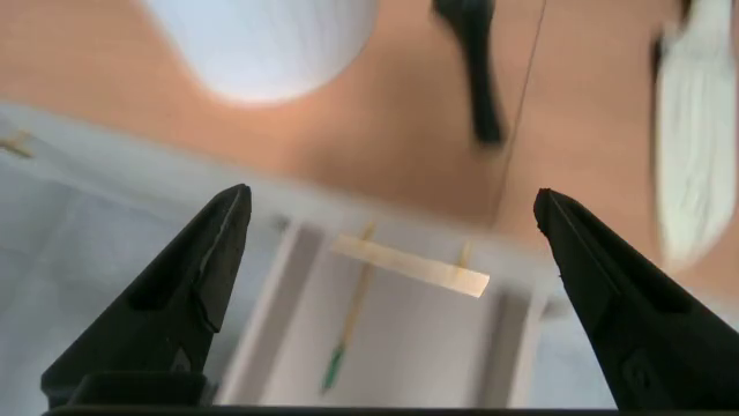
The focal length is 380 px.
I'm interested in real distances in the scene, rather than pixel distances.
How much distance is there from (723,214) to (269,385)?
22.86 inches

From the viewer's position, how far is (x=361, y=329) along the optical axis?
61.0cm

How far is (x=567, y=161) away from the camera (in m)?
0.25

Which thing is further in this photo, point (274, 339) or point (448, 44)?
point (274, 339)

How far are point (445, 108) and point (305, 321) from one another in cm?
45.2

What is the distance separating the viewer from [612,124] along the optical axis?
0.26 m

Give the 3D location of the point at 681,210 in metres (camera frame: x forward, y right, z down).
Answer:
(0.225, 0.189, 0.001)

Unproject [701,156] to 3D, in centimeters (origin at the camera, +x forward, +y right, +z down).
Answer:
(24.0, 21.4, -3.3)

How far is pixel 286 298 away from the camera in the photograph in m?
0.55

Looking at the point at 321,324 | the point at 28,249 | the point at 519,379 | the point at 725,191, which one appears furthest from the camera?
the point at 28,249

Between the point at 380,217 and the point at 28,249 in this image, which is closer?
the point at 380,217

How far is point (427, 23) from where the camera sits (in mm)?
306

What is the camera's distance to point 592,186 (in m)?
0.24

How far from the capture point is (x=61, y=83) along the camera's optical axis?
312 mm

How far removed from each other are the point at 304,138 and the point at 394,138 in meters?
0.07

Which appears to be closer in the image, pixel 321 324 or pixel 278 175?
pixel 278 175

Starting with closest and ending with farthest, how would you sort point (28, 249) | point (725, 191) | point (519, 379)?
point (725, 191) < point (519, 379) < point (28, 249)

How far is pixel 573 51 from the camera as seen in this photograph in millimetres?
289

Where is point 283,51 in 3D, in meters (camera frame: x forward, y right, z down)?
(0.235, -0.053, -0.098)

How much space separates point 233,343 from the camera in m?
0.98

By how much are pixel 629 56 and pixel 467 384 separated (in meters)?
0.48

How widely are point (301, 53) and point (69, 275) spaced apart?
48.38 inches

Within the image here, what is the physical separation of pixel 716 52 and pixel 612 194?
14.9 cm
